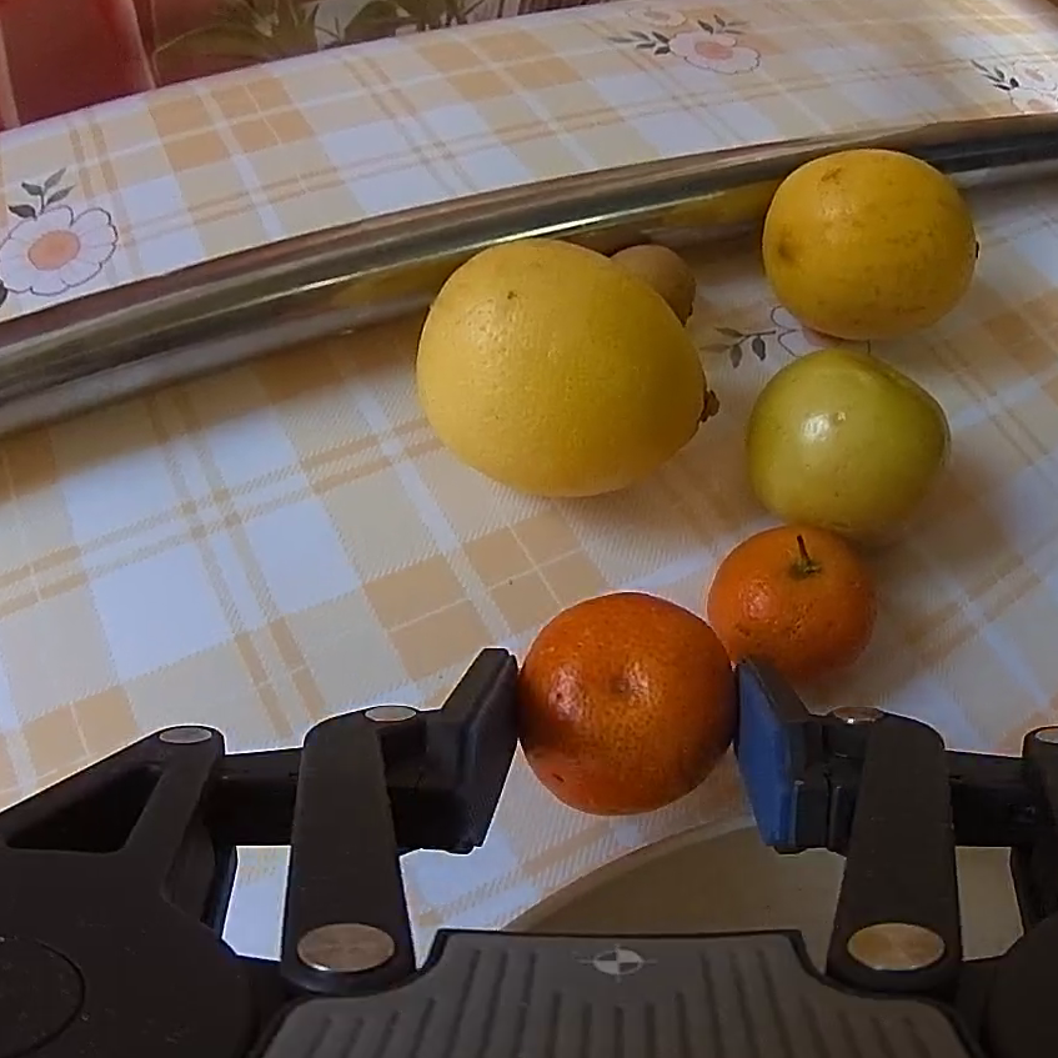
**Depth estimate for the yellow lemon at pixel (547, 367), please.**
roughly 184 mm

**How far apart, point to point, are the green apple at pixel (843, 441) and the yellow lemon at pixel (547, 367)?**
roughly 66 mm

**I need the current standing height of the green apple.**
roughly 43 mm

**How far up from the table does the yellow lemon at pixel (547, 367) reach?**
roughly 53 mm

